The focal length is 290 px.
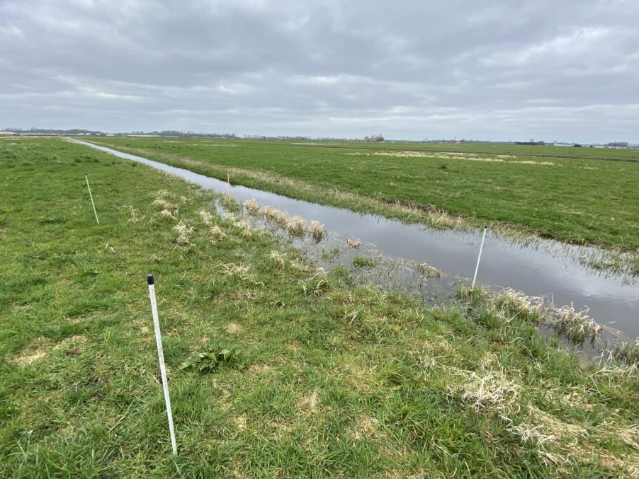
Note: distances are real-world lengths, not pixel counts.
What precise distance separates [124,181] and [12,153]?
24.5 metres

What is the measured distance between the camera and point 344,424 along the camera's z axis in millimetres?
3905

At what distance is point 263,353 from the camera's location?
512cm

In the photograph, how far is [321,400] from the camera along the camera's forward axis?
4213mm

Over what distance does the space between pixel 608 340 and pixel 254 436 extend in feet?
24.5

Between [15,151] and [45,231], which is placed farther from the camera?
[15,151]

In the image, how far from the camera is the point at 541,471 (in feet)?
10.8

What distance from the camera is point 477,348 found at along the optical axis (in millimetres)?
5592

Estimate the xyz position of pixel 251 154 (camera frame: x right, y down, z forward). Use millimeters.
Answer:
(-11945, -15078, 51637)

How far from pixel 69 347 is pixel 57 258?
4669mm

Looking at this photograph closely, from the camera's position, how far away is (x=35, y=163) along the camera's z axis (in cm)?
2728

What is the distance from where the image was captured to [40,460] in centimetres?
320

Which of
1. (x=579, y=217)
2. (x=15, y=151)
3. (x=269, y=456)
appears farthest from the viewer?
(x=15, y=151)

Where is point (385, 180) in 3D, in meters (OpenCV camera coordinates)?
(5.69, -5.15, 25.15)

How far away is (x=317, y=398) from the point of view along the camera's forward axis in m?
4.25

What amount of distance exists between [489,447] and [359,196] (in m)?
17.3

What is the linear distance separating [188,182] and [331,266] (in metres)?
18.7

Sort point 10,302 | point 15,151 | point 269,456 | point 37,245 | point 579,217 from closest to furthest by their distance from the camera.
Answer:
point 269,456 → point 10,302 → point 37,245 → point 579,217 → point 15,151

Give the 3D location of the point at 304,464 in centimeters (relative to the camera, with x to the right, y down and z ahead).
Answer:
(-17, 260, 339)

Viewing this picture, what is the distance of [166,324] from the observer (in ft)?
19.0

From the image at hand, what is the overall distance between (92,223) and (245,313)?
9.07m

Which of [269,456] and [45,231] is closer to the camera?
[269,456]

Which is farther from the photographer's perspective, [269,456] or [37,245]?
[37,245]
